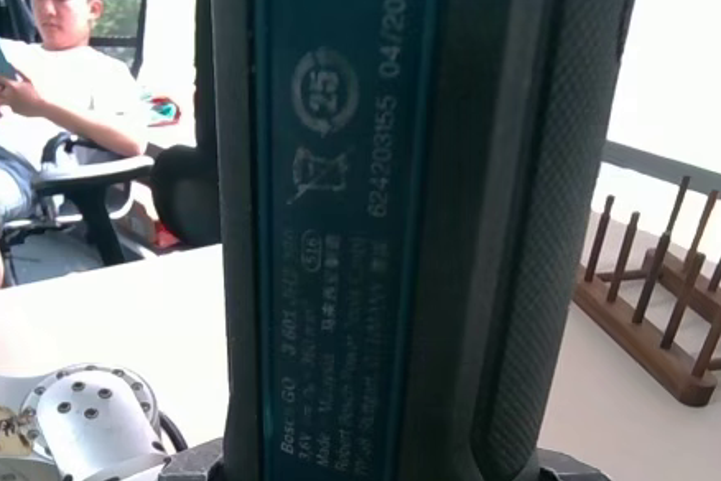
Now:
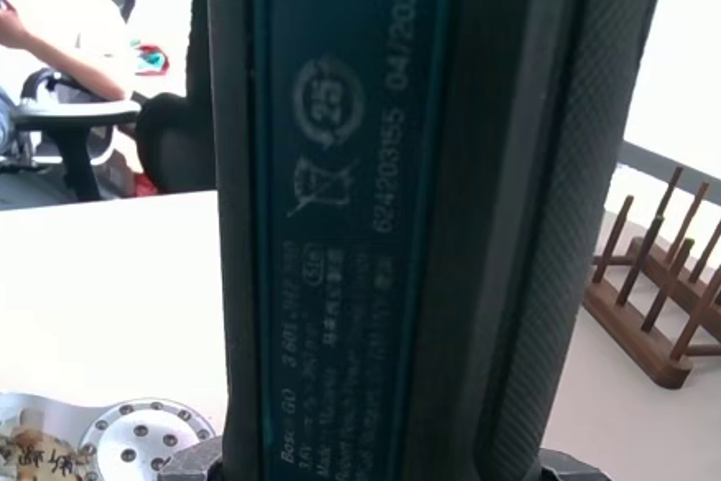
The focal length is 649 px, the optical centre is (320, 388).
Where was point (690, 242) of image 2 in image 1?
[702, 255]
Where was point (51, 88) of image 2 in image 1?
[69, 150]
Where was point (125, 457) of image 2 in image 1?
out of view
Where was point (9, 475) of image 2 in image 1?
moved
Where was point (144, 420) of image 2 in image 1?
out of view
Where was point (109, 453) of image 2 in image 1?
out of view
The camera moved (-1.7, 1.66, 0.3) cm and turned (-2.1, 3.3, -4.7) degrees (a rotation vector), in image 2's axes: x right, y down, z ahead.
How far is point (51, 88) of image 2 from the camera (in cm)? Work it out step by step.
Match in image 1: (69, 150)
Lens distortion: small
Without the rotation = (69, 150) rotated by (2.1, -3.3, 4.7) degrees = (43, 94)
Shift in x = 43 - 51 = -8 px, too small to triangulate
Estimated depth: about 142.8 cm
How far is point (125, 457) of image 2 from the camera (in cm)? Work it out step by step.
Match in image 1: out of view, so can't triangulate
Estimated depth: about 24.2 cm
